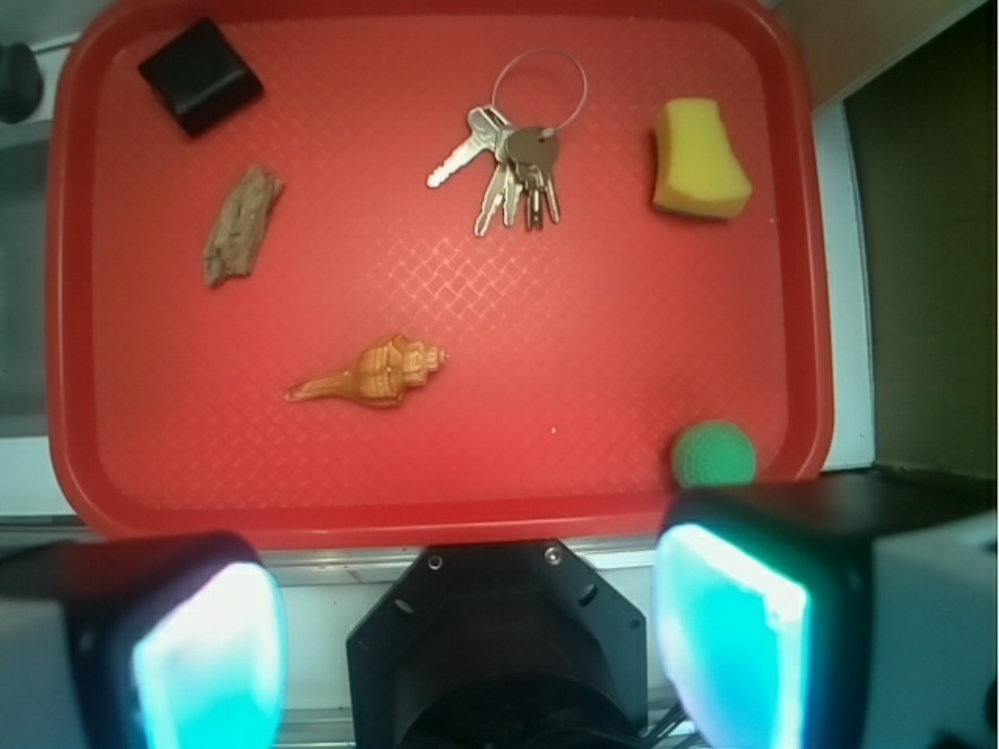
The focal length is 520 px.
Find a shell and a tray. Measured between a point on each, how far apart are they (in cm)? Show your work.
Shell: at (394, 365), depth ≈ 23.7 cm
Tray: at (618, 326), depth ≈ 26.9 cm
Offset across the image ≈ 11.4 cm
Depth offset = 26.9 − 23.7 = 3.2 cm
Straight-line distance = √(offset across the image² + depth offset²) = √(11.4² + 3.2²) = 11.8 cm
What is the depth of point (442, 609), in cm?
25.0
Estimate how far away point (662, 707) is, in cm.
27.1
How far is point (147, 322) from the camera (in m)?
0.257
